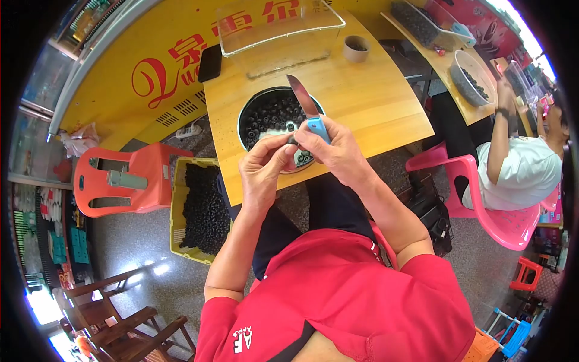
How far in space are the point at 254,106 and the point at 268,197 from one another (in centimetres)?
26.6

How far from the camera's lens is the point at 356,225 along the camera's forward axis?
1.693 feet

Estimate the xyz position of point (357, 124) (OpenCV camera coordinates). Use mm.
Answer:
(167, -162, 431)

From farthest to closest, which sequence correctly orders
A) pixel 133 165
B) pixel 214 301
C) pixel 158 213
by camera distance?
1. pixel 158 213
2. pixel 133 165
3. pixel 214 301

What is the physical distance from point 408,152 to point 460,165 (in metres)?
0.46

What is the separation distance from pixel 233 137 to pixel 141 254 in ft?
4.23

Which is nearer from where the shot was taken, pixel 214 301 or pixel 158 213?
pixel 214 301

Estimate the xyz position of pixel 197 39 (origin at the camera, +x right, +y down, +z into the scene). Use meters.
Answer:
(-0.334, -0.525, 0.428)

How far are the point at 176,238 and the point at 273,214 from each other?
0.64 meters

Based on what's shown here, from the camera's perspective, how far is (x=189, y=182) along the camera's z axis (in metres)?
0.86

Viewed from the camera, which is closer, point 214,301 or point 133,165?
point 214,301

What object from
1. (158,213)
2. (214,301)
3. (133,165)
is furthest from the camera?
(158,213)

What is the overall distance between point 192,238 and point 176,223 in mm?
115

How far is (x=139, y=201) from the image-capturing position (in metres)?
0.70

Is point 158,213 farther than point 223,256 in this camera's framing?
Yes

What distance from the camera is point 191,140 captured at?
3.366ft

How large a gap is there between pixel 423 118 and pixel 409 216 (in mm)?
329

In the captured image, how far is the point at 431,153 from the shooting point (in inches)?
26.65

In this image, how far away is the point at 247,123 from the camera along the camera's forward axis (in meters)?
0.42

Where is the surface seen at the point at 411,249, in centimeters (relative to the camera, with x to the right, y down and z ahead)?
(22.3, 11.3, 27.9)

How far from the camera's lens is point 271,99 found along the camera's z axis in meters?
0.42

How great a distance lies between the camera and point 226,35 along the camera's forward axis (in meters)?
0.45

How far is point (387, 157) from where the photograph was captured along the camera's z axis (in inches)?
36.54
